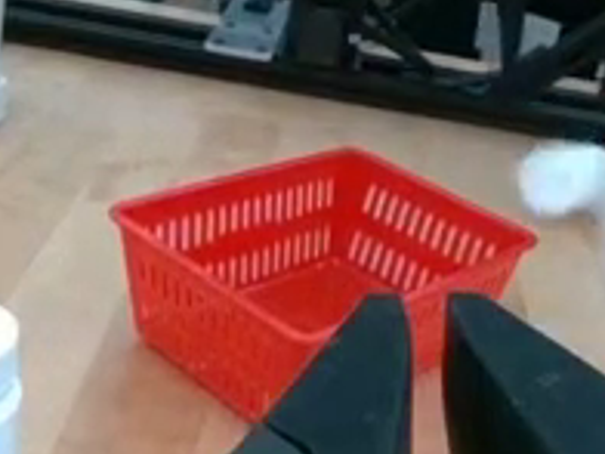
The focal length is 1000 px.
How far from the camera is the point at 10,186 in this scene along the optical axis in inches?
20.71

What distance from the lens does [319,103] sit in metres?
0.722

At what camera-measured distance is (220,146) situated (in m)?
0.620

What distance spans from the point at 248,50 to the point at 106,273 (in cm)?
32.1

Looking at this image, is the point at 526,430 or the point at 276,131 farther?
the point at 276,131

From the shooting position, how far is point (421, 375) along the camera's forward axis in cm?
42.8

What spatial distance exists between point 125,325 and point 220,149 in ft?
0.686

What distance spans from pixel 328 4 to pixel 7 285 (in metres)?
0.368

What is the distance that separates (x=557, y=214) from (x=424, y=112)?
0.163 m

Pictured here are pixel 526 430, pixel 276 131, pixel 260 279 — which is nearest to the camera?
pixel 526 430

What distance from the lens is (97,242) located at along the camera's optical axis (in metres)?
0.490

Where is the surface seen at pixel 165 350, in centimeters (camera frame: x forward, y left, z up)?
(40.5, 5.5, -4.8)

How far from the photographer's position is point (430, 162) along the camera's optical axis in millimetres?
656

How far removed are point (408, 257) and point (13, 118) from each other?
0.272m

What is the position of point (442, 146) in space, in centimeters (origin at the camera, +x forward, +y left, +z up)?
(68.5, -9.7, 5.6)

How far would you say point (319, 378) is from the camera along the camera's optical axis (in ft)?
0.279

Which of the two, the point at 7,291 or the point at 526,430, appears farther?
the point at 7,291

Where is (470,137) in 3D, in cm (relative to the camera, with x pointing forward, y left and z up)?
(71.3, -12.1, 6.5)

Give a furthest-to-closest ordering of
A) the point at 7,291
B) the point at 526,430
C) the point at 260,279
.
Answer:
the point at 260,279, the point at 7,291, the point at 526,430

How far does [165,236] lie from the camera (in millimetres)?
420

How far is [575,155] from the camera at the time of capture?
0.636 metres

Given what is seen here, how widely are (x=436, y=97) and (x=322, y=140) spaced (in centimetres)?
12.0
